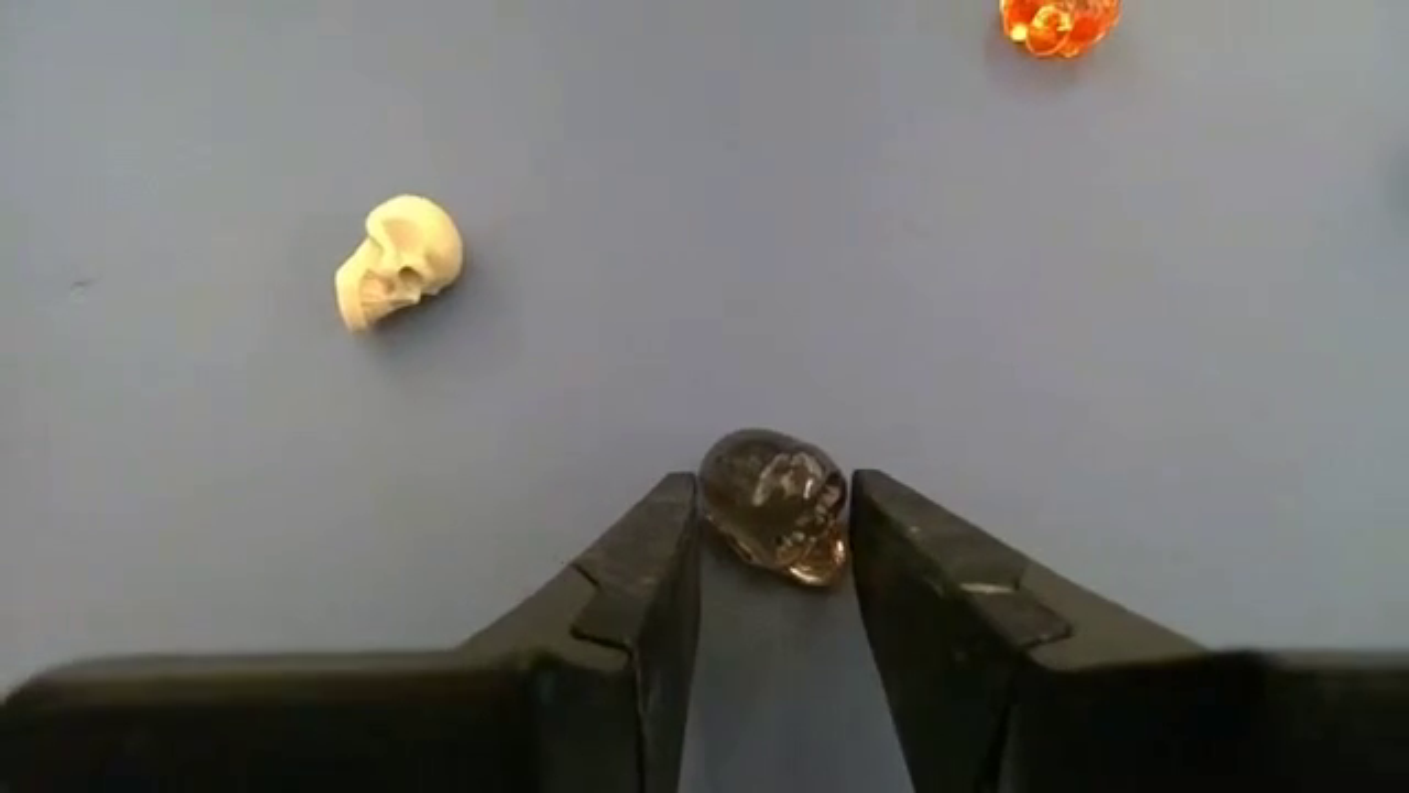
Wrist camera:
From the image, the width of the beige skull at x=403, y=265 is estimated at 2.1 cm.
